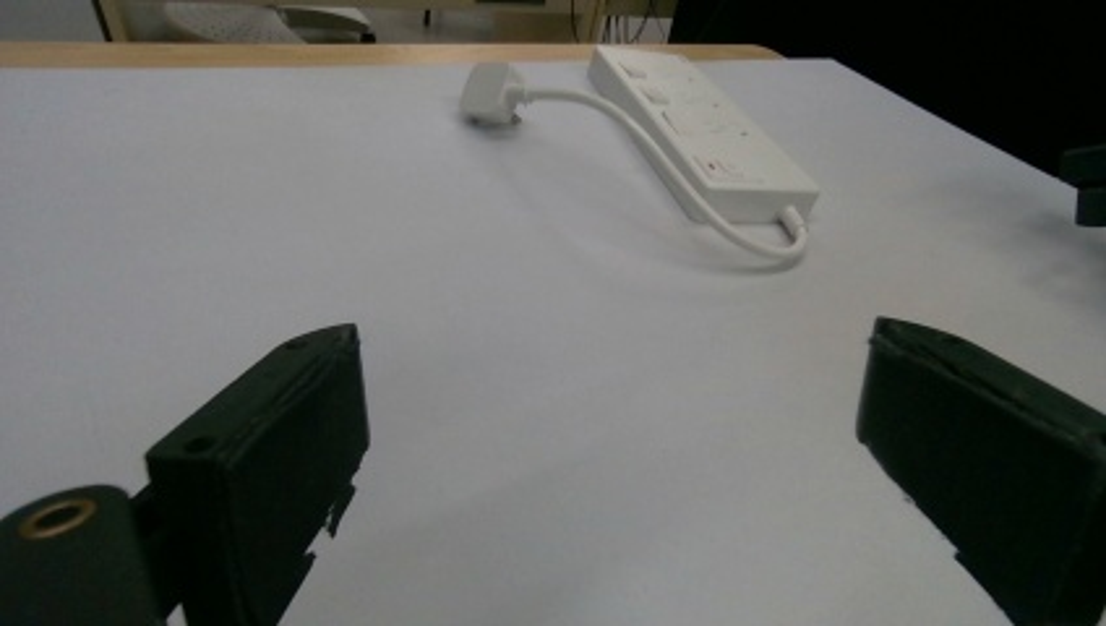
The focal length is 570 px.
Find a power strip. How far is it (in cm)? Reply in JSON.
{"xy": [734, 165], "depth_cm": 34.6}
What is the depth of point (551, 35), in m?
1.852
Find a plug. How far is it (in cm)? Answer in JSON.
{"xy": [494, 87], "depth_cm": 35.5}
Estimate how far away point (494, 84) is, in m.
0.356
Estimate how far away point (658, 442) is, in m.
0.218
